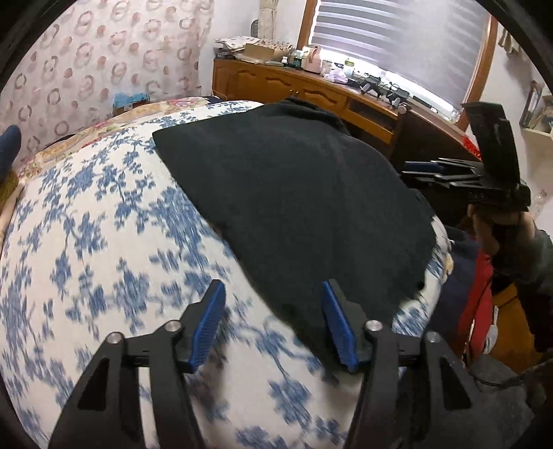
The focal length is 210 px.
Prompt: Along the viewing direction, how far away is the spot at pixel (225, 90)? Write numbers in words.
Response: One hundred seventy-two centimetres.

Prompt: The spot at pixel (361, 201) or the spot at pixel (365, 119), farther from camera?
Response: The spot at pixel (365, 119).

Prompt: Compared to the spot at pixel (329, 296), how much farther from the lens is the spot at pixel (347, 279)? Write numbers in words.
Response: Five centimetres.

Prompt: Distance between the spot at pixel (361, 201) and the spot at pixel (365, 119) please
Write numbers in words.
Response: One hundred nine centimetres.

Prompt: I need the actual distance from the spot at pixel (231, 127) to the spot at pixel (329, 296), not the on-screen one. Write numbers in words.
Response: Twenty-six centimetres.

